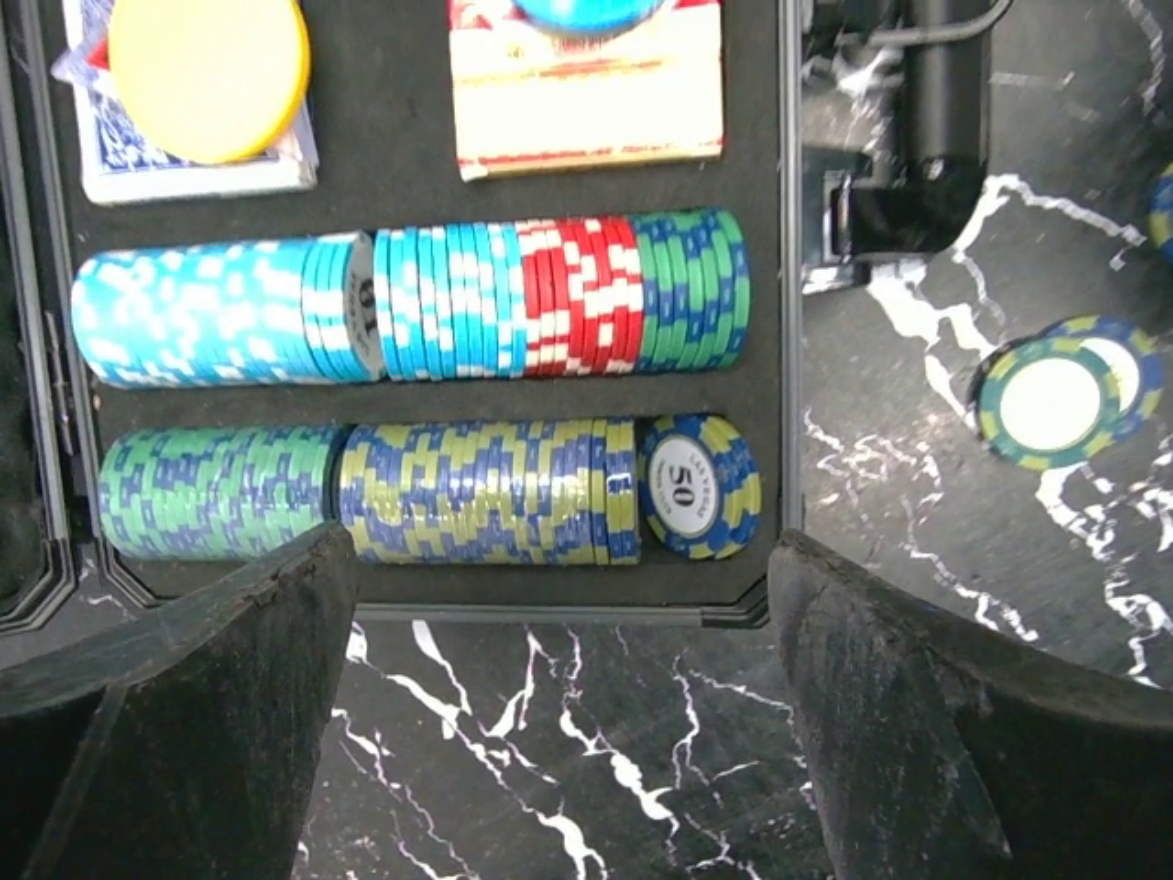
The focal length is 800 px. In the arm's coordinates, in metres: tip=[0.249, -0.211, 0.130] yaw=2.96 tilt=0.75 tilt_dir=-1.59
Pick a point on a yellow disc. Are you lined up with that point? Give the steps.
Yellow disc: pixel (211, 55)
Spot straight below the gripper: (591, 492)
Error right in the picture ~ -0.091 m
Error up in the picture ~ 0.105 m
Picture right, in the arm's axes = (cos(yaw), sin(yaw)) = (cos(2.96), sin(2.96)) = (-0.984, 0.181)
Picture up, in the arm's axes = (-sin(yaw), cos(yaw)) = (-0.181, -0.984)
Move = error right * picture right + error up * picture up = -0.091 * (-0.984, 0.181) + 0.105 * (-0.181, -0.984) = (0.071, -0.120) m
New position = tip + move = (0.249, -0.211) + (0.071, -0.120) = (0.320, -0.331) m
Distance to move = sqrt(0.071**2 + (-0.120)**2) = 0.139 m
Lined up (within 0.02 m)? 0.139 >= 0.02, so no
